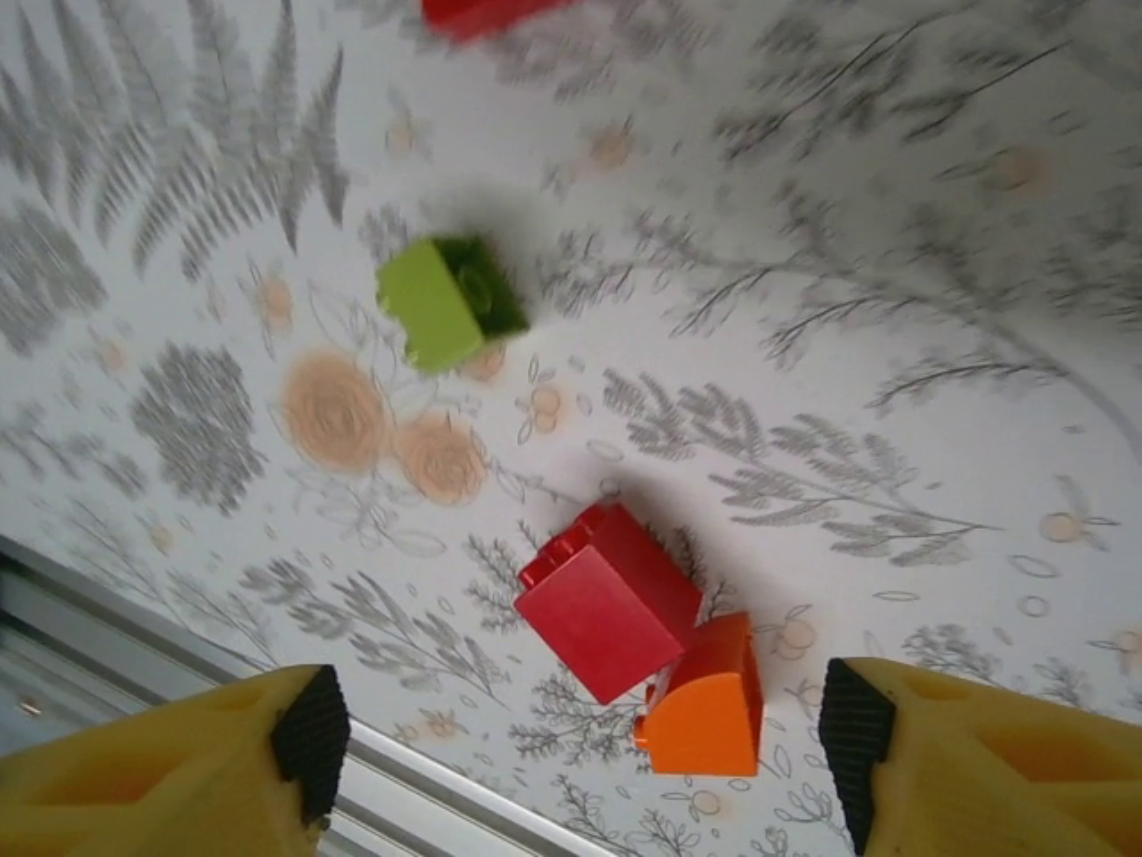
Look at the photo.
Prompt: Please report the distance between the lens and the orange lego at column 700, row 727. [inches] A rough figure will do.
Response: Roughly 7 in from the viewpoint.

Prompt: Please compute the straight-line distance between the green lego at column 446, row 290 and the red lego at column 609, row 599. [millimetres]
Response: ~90 mm

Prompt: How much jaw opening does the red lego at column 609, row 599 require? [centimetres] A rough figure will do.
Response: I'd say 4 cm.

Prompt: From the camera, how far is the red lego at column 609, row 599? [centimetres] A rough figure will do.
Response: That's 18 cm.

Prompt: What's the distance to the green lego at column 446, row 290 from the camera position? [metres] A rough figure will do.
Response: The camera is 0.18 m from the green lego at column 446, row 290.

